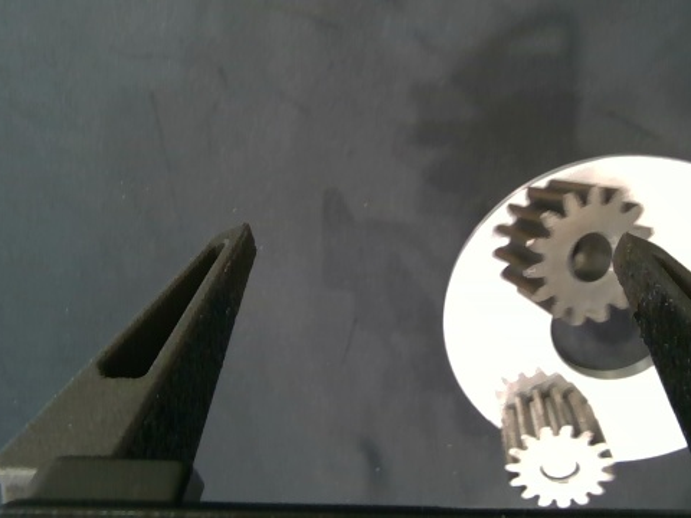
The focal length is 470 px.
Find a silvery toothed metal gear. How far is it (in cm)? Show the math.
Location: (573, 220)
Opposite edges: (546, 310), (589, 184)
Apparent size = sqrt((589 - 546)^2 + (310 - 184)^2) = 133 px
Real size ≈ 4.4 cm
Distance from the camera = focal length * real size / apparent size = 470 * 4.4 / 133 = 15.5 cm
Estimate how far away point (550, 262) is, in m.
0.148
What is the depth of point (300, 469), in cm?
24.7
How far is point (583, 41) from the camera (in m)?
0.164
